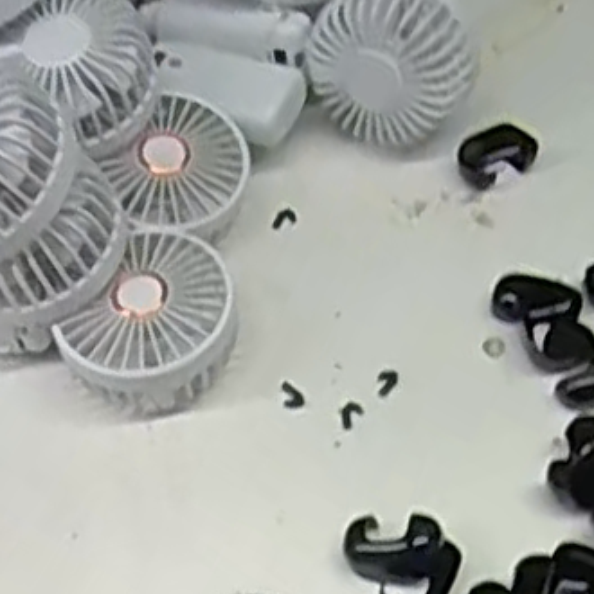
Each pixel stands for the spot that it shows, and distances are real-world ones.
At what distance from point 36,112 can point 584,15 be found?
1.246 ft

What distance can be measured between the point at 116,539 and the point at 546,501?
19.6 cm

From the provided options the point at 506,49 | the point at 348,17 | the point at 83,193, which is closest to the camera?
the point at 83,193

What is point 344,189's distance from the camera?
639mm

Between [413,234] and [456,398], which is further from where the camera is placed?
[413,234]

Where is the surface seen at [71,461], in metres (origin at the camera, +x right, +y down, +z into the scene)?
(-0.109, 0.079, 0.531)

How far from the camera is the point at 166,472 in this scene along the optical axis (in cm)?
52.4

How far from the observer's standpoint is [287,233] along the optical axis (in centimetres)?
61.9

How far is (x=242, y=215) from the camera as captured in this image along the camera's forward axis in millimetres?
618

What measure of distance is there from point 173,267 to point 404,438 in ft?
0.460

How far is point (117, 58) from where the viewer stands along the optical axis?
0.570 m

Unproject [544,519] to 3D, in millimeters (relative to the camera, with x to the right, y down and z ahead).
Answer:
(110, 99, 497)

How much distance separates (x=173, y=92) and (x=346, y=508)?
24.9cm

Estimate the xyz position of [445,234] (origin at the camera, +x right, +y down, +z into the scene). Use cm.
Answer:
(7.9, -3.2, 61.8)

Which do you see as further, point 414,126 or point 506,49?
point 506,49

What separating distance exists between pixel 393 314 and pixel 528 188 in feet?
0.374

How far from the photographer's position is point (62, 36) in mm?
574

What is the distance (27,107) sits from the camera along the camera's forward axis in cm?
50.1

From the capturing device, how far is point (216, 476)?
0.521 metres

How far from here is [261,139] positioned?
2.018ft

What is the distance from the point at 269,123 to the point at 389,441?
0.622 ft

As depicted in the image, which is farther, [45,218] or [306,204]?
[306,204]

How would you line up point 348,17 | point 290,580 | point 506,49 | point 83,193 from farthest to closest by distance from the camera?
point 506,49, point 348,17, point 83,193, point 290,580
